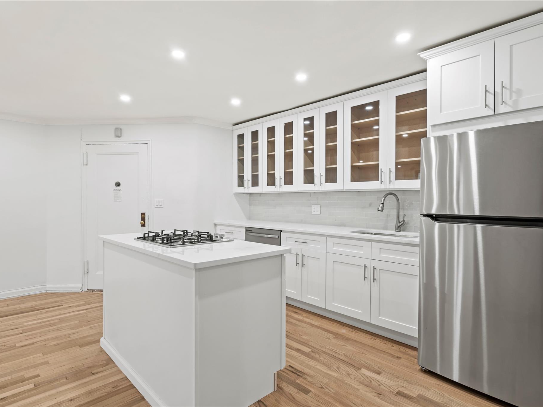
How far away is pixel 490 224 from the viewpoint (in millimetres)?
1864

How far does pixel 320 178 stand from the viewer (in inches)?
140

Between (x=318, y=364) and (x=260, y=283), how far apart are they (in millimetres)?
975

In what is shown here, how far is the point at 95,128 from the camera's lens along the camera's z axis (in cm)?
436

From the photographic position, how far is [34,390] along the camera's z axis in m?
1.99

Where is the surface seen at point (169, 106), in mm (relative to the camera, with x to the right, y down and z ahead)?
(-1292, -1233, 3826)

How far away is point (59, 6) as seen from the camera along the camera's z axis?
185 cm

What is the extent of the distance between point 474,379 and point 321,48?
254 centimetres

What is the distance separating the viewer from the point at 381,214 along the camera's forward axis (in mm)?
3355

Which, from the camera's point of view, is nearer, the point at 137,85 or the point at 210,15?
the point at 210,15

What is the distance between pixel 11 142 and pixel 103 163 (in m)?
1.15

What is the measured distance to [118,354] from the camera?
7.49 ft

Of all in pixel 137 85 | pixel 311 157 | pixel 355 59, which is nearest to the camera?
pixel 355 59

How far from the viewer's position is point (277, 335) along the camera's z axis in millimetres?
1921

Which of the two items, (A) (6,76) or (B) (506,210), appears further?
(A) (6,76)

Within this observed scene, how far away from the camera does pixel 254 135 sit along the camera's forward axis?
4.44 meters

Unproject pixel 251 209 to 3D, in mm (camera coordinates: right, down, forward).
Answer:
(-322, 99, 4983)

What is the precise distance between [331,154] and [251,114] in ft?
4.61

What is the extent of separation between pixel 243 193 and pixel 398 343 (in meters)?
3.07

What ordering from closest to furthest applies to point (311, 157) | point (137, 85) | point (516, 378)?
point (516, 378) < point (137, 85) < point (311, 157)

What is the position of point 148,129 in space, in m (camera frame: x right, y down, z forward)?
(-1.79, -1.08, 4.39)

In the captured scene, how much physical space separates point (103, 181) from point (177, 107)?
1568 millimetres

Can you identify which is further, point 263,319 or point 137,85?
point 137,85
